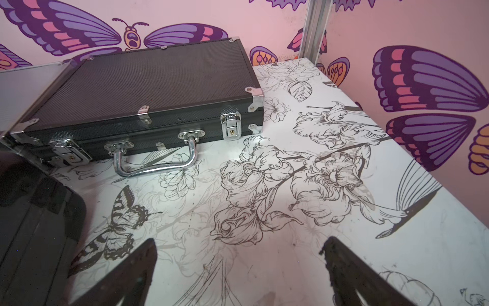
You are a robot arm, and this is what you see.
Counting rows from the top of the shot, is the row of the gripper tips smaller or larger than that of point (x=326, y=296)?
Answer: smaller
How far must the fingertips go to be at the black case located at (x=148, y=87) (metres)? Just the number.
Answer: 0.235
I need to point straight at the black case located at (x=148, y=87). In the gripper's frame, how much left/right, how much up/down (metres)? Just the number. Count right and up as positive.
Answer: (-0.131, 0.053)
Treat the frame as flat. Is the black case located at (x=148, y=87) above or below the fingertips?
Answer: above
